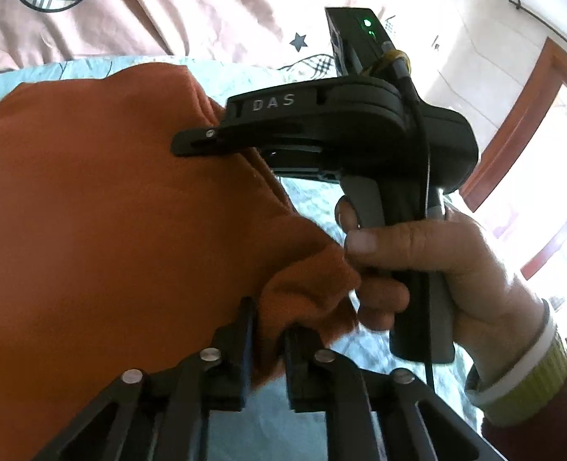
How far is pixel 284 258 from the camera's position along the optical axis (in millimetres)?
121

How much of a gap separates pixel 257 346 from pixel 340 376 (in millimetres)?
44

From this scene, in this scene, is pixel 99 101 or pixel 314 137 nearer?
pixel 314 137

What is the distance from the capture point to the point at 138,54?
0.262 meters

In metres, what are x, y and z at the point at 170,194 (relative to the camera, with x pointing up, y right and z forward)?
(0.021, -0.064, 0.137)

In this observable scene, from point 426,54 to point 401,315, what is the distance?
1.177 m

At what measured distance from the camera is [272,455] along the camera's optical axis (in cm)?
10.9

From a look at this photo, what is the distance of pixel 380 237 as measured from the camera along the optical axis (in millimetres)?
105

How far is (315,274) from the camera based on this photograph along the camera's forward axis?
10.6 cm

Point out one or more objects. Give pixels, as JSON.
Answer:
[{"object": "orange fleece garment", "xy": [97, 218]}, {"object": "light blue floral quilt", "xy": [310, 201]}]

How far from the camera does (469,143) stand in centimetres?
8.8

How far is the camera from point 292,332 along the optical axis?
0.306 ft

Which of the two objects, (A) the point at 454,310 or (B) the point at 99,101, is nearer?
(A) the point at 454,310

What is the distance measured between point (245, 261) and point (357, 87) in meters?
0.093

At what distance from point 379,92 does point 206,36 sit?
36.9cm

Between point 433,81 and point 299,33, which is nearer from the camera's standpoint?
point 299,33

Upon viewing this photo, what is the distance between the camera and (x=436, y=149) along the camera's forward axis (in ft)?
0.301

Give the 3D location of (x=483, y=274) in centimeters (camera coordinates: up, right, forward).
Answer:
(-1.9, 9.3, 9.2)
